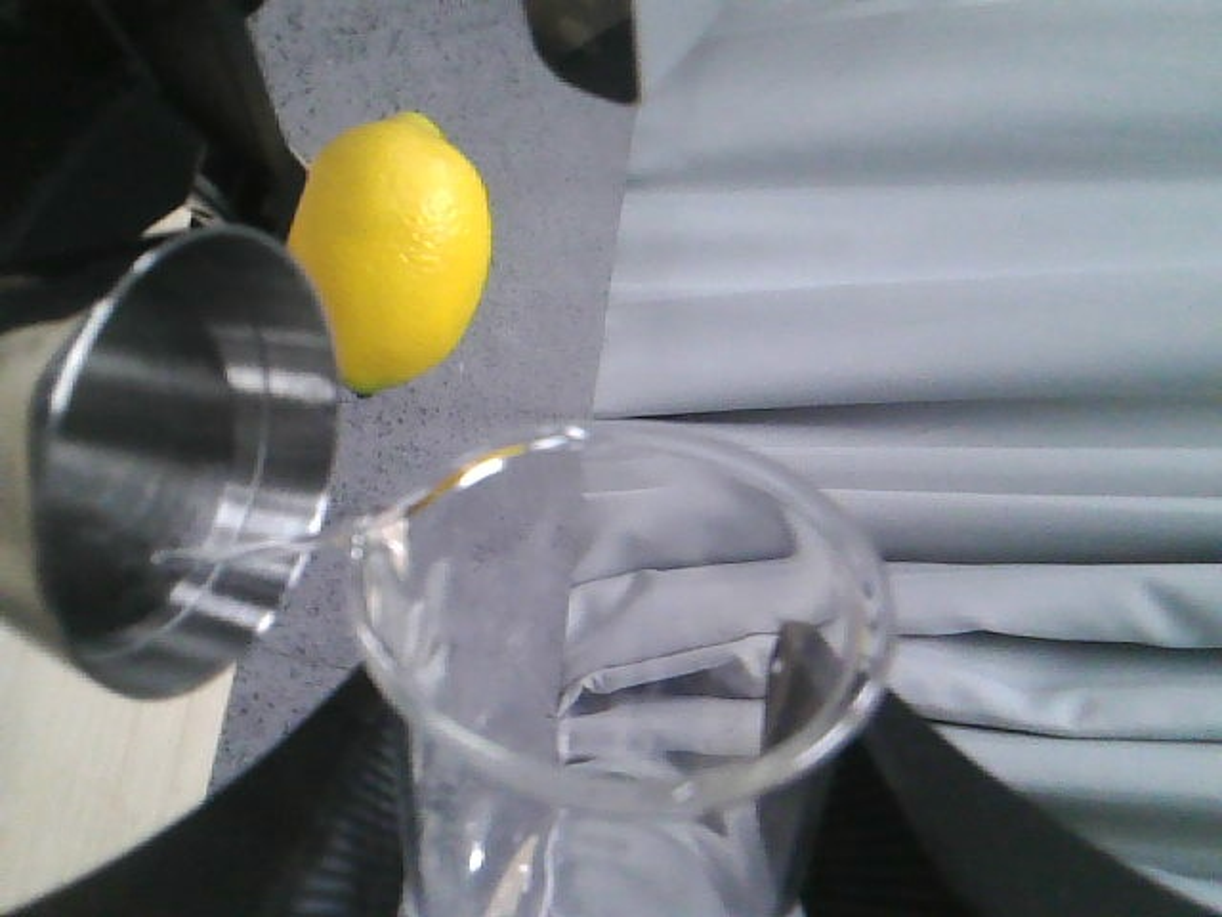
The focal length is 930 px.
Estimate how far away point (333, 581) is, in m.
0.373
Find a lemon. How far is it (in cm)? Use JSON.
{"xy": [392, 224], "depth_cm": 27.6}
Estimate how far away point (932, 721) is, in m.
0.525
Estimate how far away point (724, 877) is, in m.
0.099
